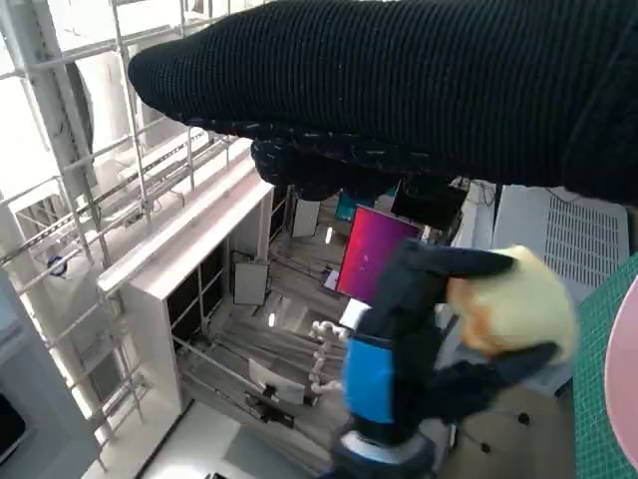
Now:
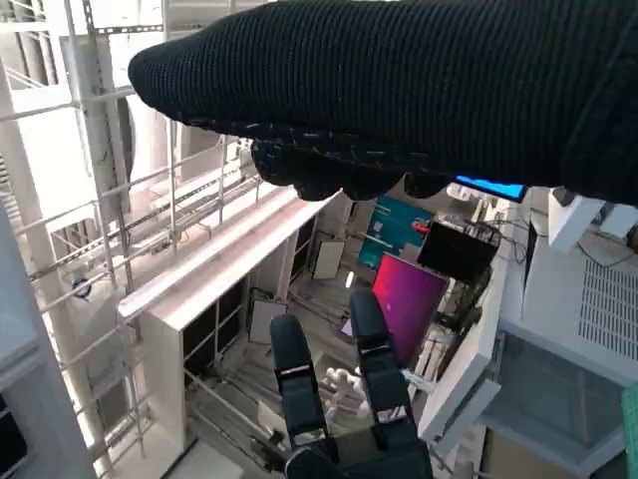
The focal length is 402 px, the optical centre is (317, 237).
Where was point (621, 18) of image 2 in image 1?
on the gripper
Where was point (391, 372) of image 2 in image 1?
moved
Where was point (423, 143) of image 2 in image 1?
on the gripper
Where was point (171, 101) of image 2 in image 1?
on the gripper
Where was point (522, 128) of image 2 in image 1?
on the gripper
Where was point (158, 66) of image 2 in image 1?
on the gripper
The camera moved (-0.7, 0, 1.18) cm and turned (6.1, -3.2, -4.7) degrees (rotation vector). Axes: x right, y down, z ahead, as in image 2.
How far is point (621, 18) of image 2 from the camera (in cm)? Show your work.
Match in image 1: it moves with the camera, so can't triangulate
Depth ≈ 4.9 cm
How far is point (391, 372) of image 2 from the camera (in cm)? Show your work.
Match in image 1: it moved, so can't triangulate
Depth ≈ 19.4 cm
